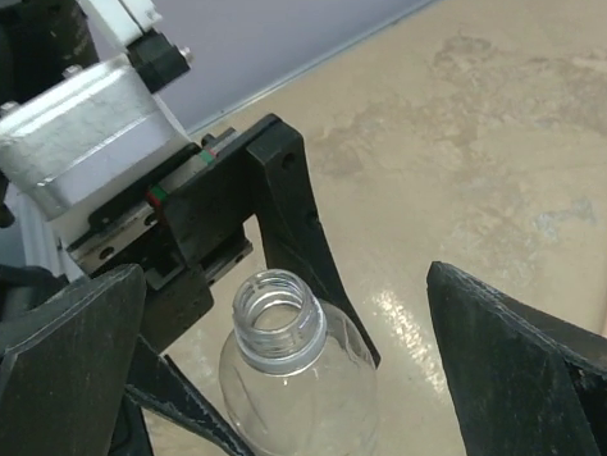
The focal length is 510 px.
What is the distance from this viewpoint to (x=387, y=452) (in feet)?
1.339

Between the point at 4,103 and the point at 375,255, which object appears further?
the point at 375,255

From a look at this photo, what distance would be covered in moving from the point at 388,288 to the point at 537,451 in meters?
0.398

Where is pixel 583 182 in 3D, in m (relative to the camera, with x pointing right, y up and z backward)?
(0.268, 0.044, -0.486)

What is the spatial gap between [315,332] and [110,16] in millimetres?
113

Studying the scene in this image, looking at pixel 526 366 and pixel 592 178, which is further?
pixel 592 178

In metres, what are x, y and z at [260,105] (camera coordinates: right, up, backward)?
(-0.057, 0.162, -0.660)

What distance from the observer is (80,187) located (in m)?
0.124

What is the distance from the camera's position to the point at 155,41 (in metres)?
0.134

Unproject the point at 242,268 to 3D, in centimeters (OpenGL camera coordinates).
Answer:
(-6.4, -4.2, -53.0)

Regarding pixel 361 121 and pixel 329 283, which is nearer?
pixel 329 283

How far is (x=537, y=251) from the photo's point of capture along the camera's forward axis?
1.520ft

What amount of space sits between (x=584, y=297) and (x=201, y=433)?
362mm

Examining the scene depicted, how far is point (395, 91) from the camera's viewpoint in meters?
0.610

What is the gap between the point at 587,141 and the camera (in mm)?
509

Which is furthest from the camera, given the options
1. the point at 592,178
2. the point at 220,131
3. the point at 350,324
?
the point at 220,131

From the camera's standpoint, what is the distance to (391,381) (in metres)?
0.436

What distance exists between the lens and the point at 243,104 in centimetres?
68.1

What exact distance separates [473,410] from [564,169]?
17.86 inches

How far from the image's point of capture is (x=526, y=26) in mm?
612

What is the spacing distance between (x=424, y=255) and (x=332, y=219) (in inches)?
4.10

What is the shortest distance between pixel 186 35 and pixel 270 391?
544 millimetres

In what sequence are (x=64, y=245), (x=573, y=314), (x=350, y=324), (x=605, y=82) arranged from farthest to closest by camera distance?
(x=605, y=82) → (x=573, y=314) → (x=350, y=324) → (x=64, y=245)
